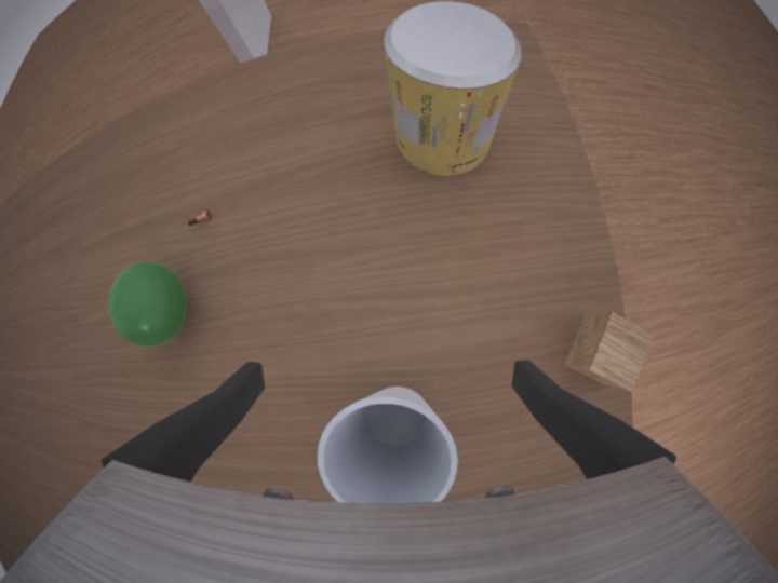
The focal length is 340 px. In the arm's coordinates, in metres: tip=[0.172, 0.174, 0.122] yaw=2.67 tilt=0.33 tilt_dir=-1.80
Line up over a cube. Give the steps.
Cube: pixel (609, 350)
Spot straight below the gripper: (402, 355)
Gap right in the image ≈ 0.134 m
Gap up in the image ≈ 0.000 m
Image right, in the arm's axes = (cos(yaw), sin(yaw)) = (cos(2.67), sin(2.67)) = (-0.891, 0.454)
Image up, in the arm's axes = (-sin(yaw), cos(yaw)) = (-0.454, -0.891)
Move = gap right * image right + gap up * image up = 0.134 * (-0.891, 0.454) + 0.000 * (-0.454, -0.891) = (-0.119, 0.061) m
New position = tip + move = (0.172, 0.174) + (-0.119, 0.061) = (0.053, 0.235) m
Distance to move = sqrt((-0.119)^2 + 0.061^2) = 0.134 m
Lined up before moving (within 0.02 m)? 0.134 >= 0.02, so no
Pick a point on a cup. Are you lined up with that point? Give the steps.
Cup: pixel (387, 451)
Spot straight below the gripper: (402, 355)
Gap right in the image ≈ -0.010 m
Gap up in the image ≈ -0.066 m
Image right, in the arm's axes = (cos(yaw), sin(yaw)) = (cos(2.67), sin(2.67)) = (-0.891, 0.454)
Image up, in the arm's axes = (-sin(yaw), cos(yaw)) = (-0.454, -0.891)
Move = gap right * image right + gap up * image up = -0.010 * (-0.891, 0.454) + (-0.066) * (-0.454, -0.891) = (0.039, 0.054) m
New position = tip + move = (0.172, 0.174) + (0.039, 0.054) = (0.211, 0.228) m
Distance to move = sqrt(0.039^2 + 0.054^2) = 0.067 m
Lined up (within 0.02 m)? 0.067 >= 0.02, so no
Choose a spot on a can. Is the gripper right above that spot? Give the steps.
Can: pixel (448, 83)
Spot straight below the gripper: (402, 355)
Gap right in the image ≈ 0.029 m
Gap up in the image ≈ 0.132 m
Image right, in the arm's axes = (cos(yaw), sin(yaw)) = (cos(2.67), sin(2.67)) = (-0.891, 0.454)
Image up, in the arm's axes = (-sin(yaw), cos(yaw)) = (-0.454, -0.891)
Move = gap right * image right + gap up * image up = 0.029 * (-0.891, 0.454) + 0.132 * (-0.454, -0.891) = (-0.086, -0.104) m
New position = tip + move = (0.172, 0.174) + (-0.086, -0.104) = (0.086, 0.070) m
Distance to move = sqrt((-0.086)^2 + (-0.104)^2) = 0.135 m
Lined up (within 0.02 m)? 0.135 >= 0.02, so no
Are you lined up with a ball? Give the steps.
Ball: pixel (147, 304)
Spot straight below the gripper: (402, 355)
Gap right in the image ≈ -0.171 m
Gap up in the image ≈ 0.032 m
Image right, in the arm's axes = (cos(yaw), sin(yaw)) = (cos(2.67), sin(2.67)) = (-0.891, 0.454)
Image up, in the arm's axes = (-sin(yaw), cos(yaw)) = (-0.454, -0.891)
Move = gap right * image right + gap up * image up = -0.171 * (-0.891, 0.454) + 0.032 * (-0.454, -0.891) = (0.138, -0.106) m
New position = tip + move = (0.172, 0.174) + (0.138, -0.106) = (0.310, 0.068) m
Distance to move = sqrt(0.138^2 + (-0.106)^2) = 0.174 m
Lined up (within 0.02 m)? 0.174 >= 0.02, so no
